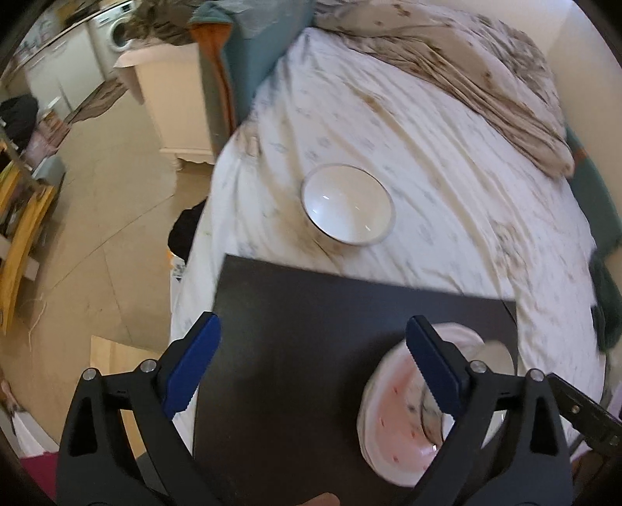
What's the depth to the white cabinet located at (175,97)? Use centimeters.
That's 50.5 centimeters.

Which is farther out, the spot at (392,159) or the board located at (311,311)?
I think the spot at (392,159).

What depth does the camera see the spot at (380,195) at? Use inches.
Roughly 11.5 inches.

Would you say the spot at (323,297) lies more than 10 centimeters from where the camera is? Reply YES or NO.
YES

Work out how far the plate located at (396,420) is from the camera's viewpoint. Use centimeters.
About 20.0 centimeters from the camera.

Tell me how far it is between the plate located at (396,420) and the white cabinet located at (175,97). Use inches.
Just about 33.5 inches.

